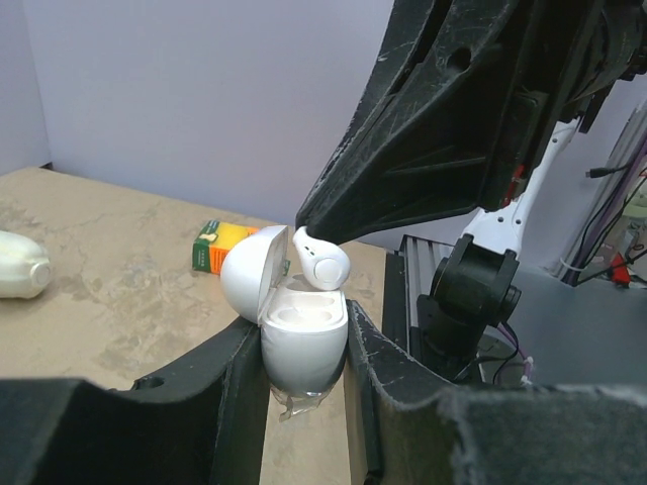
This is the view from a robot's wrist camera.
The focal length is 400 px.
### How much more remote from the camera is the surface at (x=171, y=49) than the surface at (x=571, y=382), in inches?
7.0

### From where this photo was taken, how far away is the surface at (x=563, y=256), in inches?
28.2

### Give me the depth of the surface at (x=217, y=245). (Unit: inches)
21.3

### The surface at (x=147, y=356) is how far from the camera, in inches?
16.4

### I wonder if the surface at (x=247, y=340) is further away from the camera than the surface at (x=306, y=158). Reply YES or NO.
NO.

### what is distance between the surface at (x=217, y=245) and the surface at (x=306, y=158)
(Unit: inches)
10.3

